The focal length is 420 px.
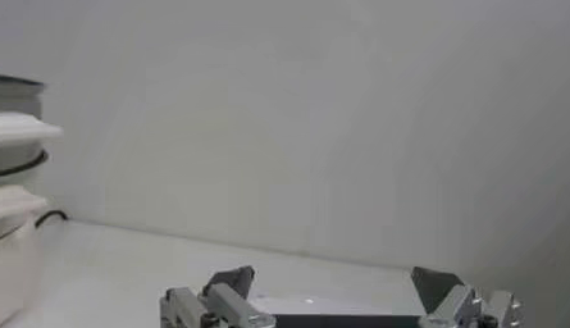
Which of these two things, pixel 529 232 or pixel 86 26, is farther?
pixel 86 26

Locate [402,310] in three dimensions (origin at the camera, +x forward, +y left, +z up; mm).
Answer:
(514, -149, -185)

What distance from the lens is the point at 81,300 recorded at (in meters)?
0.47

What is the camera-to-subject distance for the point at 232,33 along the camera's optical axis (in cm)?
61.5

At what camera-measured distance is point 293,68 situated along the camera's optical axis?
603 millimetres

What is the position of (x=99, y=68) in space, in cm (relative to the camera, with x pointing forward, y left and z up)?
(65.5, 27.8, 14.3)

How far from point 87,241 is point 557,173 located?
677 millimetres

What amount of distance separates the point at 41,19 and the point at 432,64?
578mm

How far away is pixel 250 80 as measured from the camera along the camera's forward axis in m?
0.62

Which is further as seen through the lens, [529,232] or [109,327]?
[529,232]

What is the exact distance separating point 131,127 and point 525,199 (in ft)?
1.95

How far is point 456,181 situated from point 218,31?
0.41m

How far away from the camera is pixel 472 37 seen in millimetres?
551

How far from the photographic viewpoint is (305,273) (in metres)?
0.59

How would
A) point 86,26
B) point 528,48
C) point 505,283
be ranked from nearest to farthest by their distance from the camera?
point 528,48 < point 505,283 < point 86,26

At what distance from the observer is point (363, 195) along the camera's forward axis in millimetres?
616

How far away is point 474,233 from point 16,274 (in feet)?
1.84

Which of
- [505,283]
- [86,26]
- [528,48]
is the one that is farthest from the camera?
[86,26]

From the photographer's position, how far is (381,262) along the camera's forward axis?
63.0 cm

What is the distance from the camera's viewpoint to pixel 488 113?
56.3cm

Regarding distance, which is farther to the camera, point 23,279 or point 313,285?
point 313,285

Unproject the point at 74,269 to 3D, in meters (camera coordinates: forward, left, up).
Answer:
(0.535, 0.260, -0.132)

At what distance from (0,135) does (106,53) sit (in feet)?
1.22
